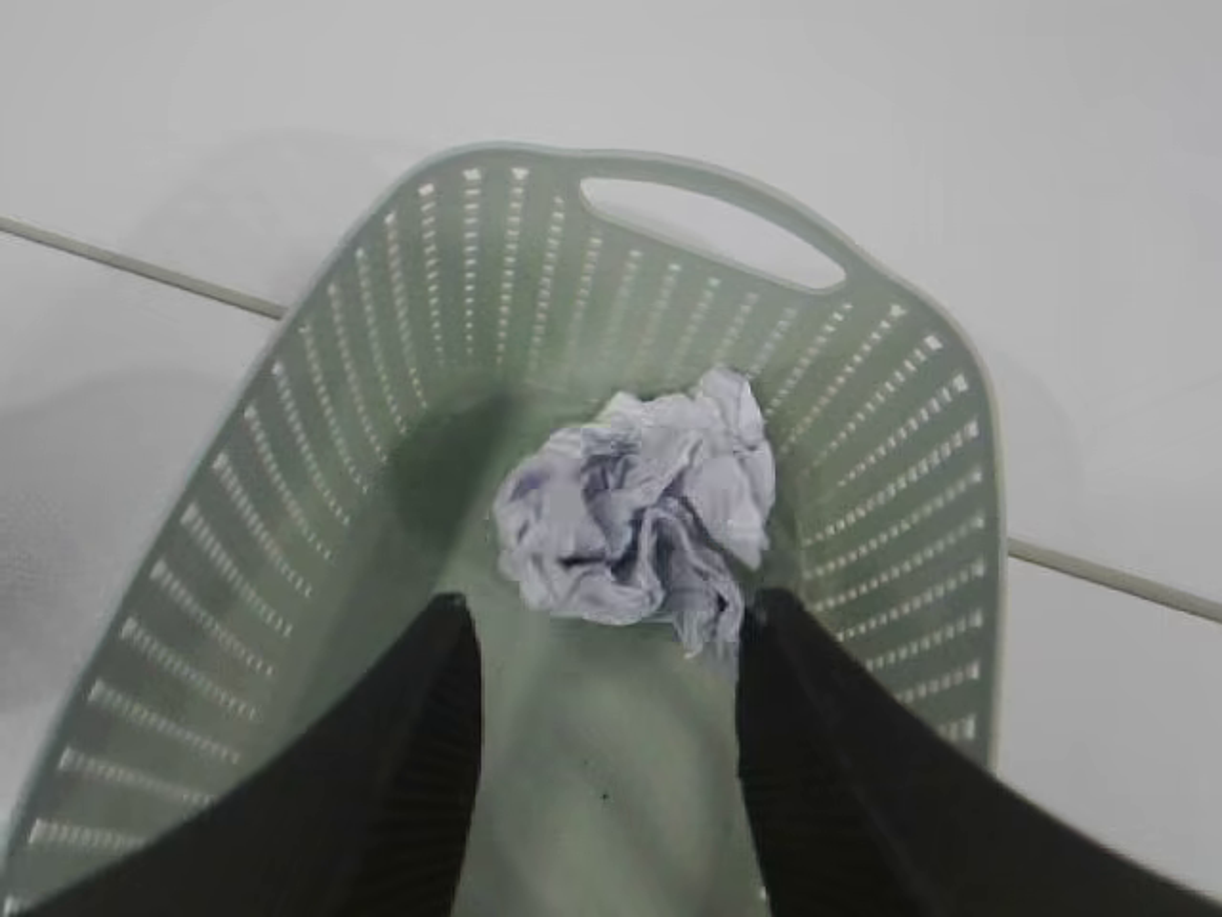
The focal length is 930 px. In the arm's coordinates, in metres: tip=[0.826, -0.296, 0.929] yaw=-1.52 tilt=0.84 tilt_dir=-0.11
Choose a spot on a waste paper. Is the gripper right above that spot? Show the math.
Waste paper: pixel (638, 507)
Where the gripper would land: (508, 722)
Offset right in the picture ≈ 0.029 m
Offset up in the picture ≈ 0.049 m
Picture right, in the arm's axes = (cos(yaw), sin(yaw)) = (cos(-1.52), sin(-1.52)) = (0.051, -0.999)
Picture up, in the arm's axes = (-sin(yaw), cos(yaw)) = (0.999, 0.051)
Move = offset right × picture right + offset up × picture up = 0.029 × (0.051, -0.999) + 0.049 × (0.999, 0.051) = (0.050, -0.026) m
Goal = tip + move = (0.826, -0.296) + (0.050, -0.026) = (0.876, -0.322) m
Distance to move = √(0.050² + (-0.026)²) = 0.056 m
Lined up (within 0.02 m)? 0.056 ≥ 0.02, so no
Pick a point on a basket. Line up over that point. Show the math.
Basket: pixel (380, 346)
Where the gripper would land: (508, 722)
Offset right in the picture ≈ -0.038 m
Offset up in the picture ≈ 0.087 m
Picture right, in the arm's axes = (cos(yaw), sin(yaw)) = (cos(-1.52), sin(-1.52)) = (0.051, -0.999)
Picture up, in the arm's axes = (-sin(yaw), cos(yaw)) = (0.999, 0.051)
Move = offset right × picture right + offset up × picture up = -0.038 × (0.051, -0.999) + 0.087 × (0.999, 0.051) = (0.085, 0.042) m
Goal = tip + move = (0.826, -0.296) + (0.085, 0.042) = (0.911, -0.254) m
Distance to move = √(0.085² + 0.042²) = 0.095 m
Already lined up (within 0.02 m)? 0.095 ≥ 0.02, so no
